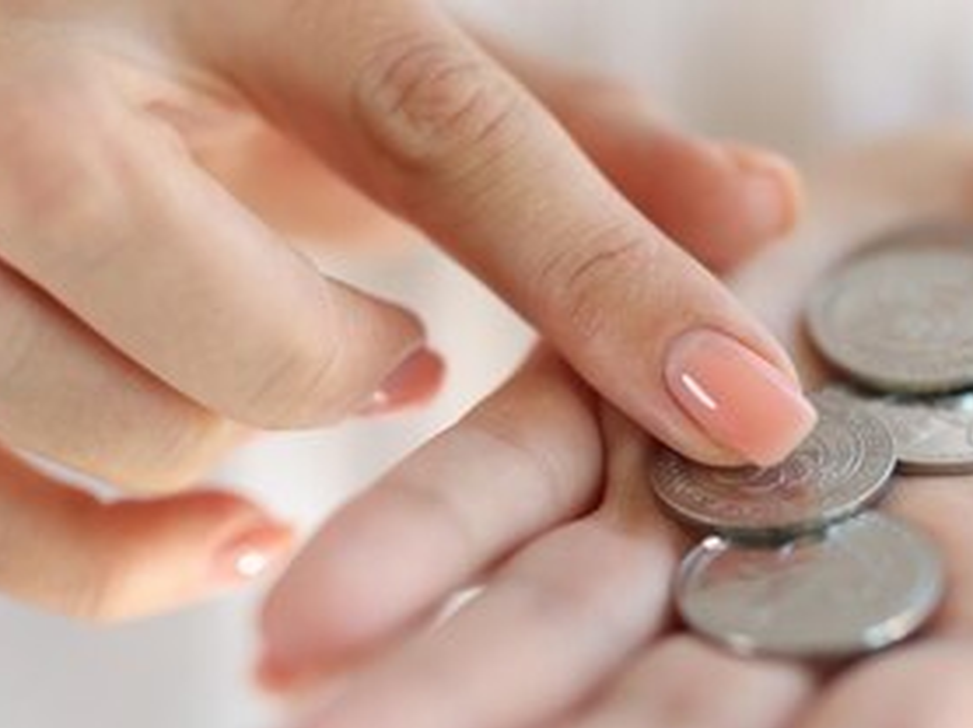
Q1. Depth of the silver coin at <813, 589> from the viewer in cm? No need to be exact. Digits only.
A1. 33

